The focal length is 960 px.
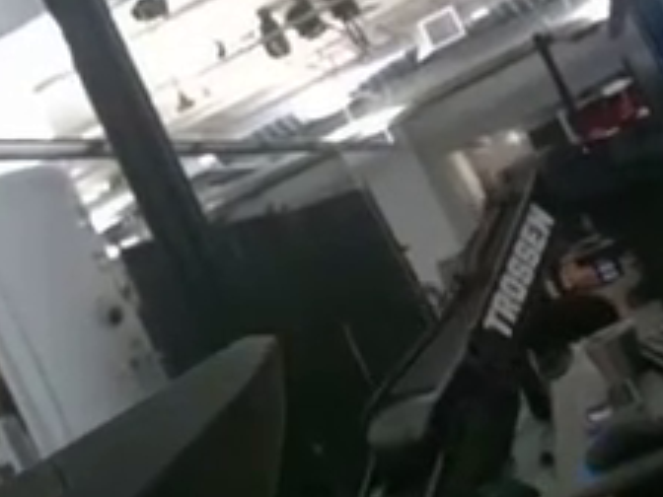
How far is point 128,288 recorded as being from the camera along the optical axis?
4.947 meters

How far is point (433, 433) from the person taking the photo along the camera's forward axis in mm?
513

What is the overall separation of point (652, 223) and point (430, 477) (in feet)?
0.804

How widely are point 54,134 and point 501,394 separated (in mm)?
4251

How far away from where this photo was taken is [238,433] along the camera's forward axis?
8.9 centimetres

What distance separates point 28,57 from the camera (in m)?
4.143

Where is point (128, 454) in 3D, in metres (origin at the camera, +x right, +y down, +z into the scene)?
(-0.015, 0.016, 0.078)

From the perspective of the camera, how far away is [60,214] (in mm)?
4796

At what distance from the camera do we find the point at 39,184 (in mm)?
4758

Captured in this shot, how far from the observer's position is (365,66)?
16.527 ft

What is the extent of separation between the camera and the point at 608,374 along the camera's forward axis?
4.716 ft

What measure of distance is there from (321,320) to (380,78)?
1.308 m

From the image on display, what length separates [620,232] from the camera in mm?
648

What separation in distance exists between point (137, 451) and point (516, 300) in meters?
0.500

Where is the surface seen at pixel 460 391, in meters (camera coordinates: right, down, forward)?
(0.072, 0.078, 0.525)

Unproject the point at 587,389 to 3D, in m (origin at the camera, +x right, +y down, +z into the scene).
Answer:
(0.404, 0.221, 1.485)
